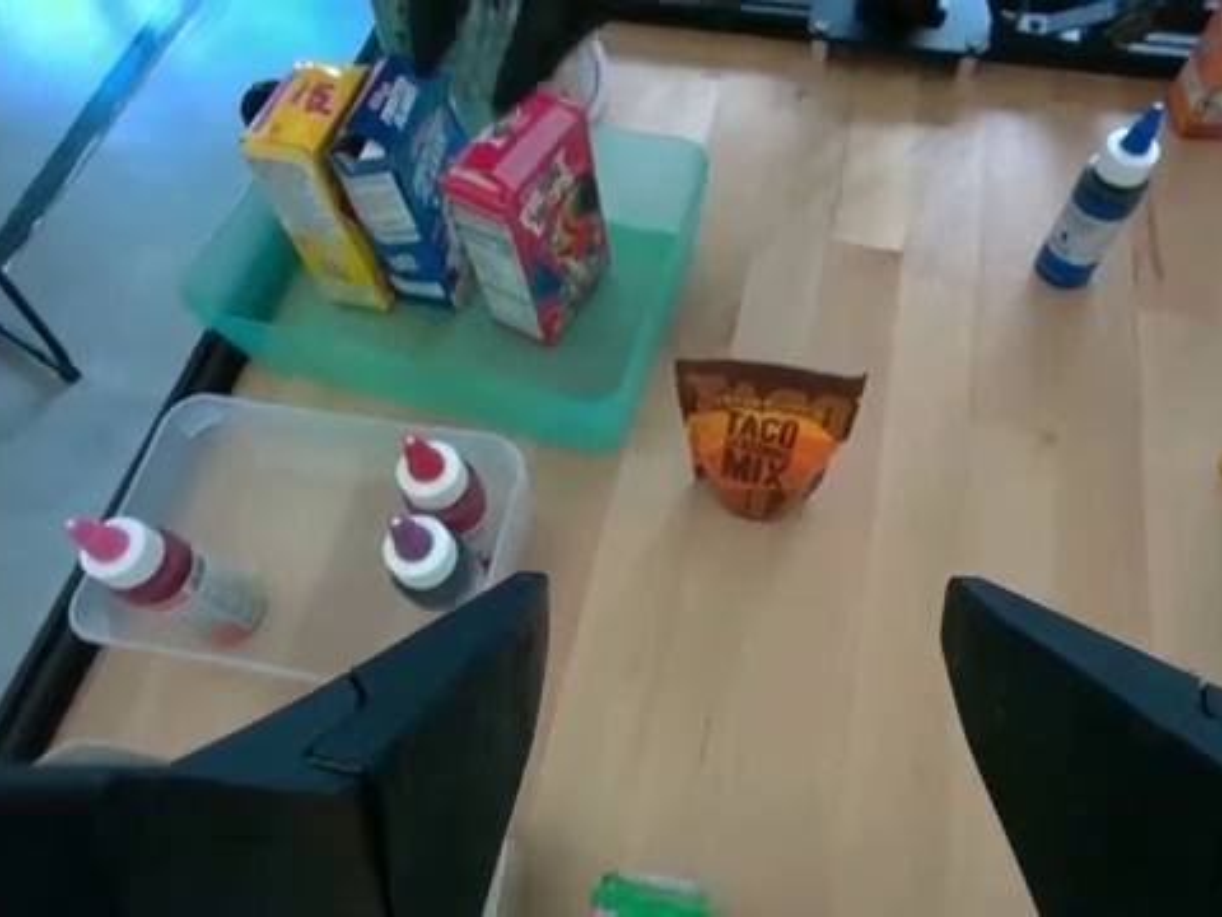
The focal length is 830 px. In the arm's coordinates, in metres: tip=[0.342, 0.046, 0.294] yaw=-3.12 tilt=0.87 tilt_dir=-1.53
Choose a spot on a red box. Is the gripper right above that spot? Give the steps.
Red box: pixel (528, 215)
Where the gripper would land: (707, 839)
Error right in the picture ≈ -0.084 m
Error up in the picture ≈ 0.274 m
Picture right, in the arm's axes = (cos(yaw), sin(yaw)) = (cos(-3.12), sin(-3.12)) = (-1.000, -0.022)
Picture up, in the arm's axes = (-sin(yaw), cos(yaw)) = (0.022, -1.000)
Move = error right × picture right + error up × picture up = -0.084 × (-1.000, -0.022) + 0.274 × (0.022, -1.000) = (0.090, -0.272) m
Goal = tip + move = (0.342, 0.046) + (0.090, -0.272) = (0.432, -0.226) m
Length of the move = √(0.090² + (-0.272)²) = 0.287 m
Lined up (within 0.02 m)? 0.287 ≥ 0.02, so no
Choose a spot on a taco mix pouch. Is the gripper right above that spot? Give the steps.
Taco mix pouch: pixel (762, 444)
Where the gripper would land: (707, 839)
Error right in the picture ≈ 0.028 m
Error up in the picture ≈ 0.160 m
Picture right, in the arm's axes = (cos(yaw), sin(yaw)) = (cos(-3.12), sin(-3.12)) = (-1.000, -0.022)
Picture up, in the arm's axes = (-sin(yaw), cos(yaw)) = (0.022, -1.000)
Move = error right × picture right + error up × picture up = 0.028 × (-1.000, -0.022) + 0.160 × (0.022, -1.000) = (-0.024, -0.161) m
Goal = tip + move = (0.342, 0.046) + (-0.024, -0.161) = (0.318, -0.115) m
Length of the move = √((-0.024)² + (-0.161)²) = 0.163 m
Lined up (within 0.02 m)? 0.163 ≥ 0.02, so no
